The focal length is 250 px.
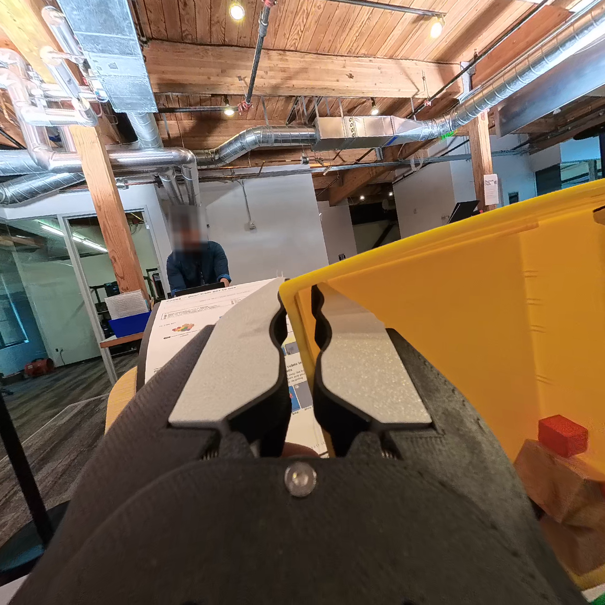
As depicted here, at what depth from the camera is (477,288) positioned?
19.8cm

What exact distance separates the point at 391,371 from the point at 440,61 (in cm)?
504.3

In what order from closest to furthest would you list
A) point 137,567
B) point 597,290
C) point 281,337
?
point 137,567
point 281,337
point 597,290

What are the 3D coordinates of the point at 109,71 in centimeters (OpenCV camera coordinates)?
(-124.9, -149.1, 164.0)

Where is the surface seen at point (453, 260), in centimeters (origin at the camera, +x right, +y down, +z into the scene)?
(11.4, -3.2, 19.2)

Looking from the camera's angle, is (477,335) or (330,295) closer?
(330,295)

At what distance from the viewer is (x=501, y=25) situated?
3.02 meters

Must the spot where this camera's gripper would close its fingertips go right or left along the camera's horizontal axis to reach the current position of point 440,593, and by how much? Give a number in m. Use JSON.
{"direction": "right", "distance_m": 0.020}

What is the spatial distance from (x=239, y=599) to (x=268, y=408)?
0.117 ft

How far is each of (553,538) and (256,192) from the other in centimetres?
501.2

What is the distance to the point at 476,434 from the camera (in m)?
0.06

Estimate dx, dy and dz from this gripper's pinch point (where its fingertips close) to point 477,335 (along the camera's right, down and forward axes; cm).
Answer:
(13.9, 3.6, 6.0)

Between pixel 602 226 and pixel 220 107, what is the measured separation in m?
3.22

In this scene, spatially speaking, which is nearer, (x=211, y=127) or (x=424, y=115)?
(x=211, y=127)

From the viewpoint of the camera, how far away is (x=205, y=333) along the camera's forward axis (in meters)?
0.09

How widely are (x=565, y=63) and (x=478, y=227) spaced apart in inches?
197.60

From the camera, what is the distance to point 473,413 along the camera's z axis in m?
0.06

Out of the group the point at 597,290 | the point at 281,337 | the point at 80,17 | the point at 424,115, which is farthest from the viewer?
the point at 424,115

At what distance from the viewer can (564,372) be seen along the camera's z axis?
0.630 feet

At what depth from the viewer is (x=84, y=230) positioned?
3.62 metres

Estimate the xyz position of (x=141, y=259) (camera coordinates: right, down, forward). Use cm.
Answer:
(-260.2, -69.4, 409.7)

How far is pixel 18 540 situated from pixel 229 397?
7.222 ft

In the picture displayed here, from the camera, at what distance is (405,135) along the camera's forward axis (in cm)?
359.5

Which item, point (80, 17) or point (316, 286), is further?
point (80, 17)

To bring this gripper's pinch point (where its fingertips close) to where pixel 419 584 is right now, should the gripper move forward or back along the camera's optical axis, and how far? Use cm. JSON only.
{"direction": "back", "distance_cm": 10.5}

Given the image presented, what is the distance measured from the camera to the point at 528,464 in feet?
0.64

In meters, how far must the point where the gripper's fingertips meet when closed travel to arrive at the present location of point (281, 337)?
0.05
